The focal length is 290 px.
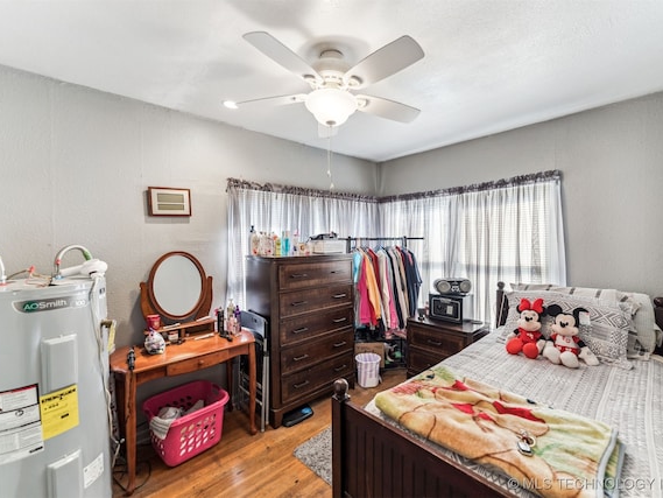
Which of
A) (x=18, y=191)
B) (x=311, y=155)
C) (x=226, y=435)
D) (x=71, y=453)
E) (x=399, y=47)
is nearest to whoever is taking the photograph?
(x=399, y=47)

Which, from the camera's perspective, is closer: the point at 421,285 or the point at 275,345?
the point at 275,345

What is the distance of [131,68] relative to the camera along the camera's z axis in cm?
185

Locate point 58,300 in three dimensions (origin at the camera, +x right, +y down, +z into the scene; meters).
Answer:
(-1.29, 0.24, 1.48)

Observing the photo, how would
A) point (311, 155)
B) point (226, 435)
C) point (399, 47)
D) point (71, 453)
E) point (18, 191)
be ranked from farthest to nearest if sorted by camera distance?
1. point (311, 155)
2. point (226, 435)
3. point (18, 191)
4. point (71, 453)
5. point (399, 47)

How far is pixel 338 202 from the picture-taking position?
3541 mm

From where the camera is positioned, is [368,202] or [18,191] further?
[368,202]

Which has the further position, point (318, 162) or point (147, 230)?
point (318, 162)

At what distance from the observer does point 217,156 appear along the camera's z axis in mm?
2653

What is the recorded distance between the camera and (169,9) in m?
1.36

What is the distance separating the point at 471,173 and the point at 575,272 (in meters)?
1.33

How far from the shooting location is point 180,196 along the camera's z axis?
2453 millimetres

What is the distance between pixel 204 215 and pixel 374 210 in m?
2.17

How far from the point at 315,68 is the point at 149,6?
762mm

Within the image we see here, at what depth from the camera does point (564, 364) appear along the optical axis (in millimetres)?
1731

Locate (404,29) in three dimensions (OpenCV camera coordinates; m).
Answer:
(0.37, -1.09, 1.44)

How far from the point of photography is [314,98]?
1464 mm

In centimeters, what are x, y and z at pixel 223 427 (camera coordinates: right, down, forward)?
(-86, 144, 243)

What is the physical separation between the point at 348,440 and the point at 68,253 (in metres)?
2.14

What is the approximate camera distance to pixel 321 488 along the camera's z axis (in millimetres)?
1760

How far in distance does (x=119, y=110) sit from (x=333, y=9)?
1785 mm

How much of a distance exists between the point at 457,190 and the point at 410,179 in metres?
0.70

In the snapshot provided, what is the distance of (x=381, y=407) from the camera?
4.15ft
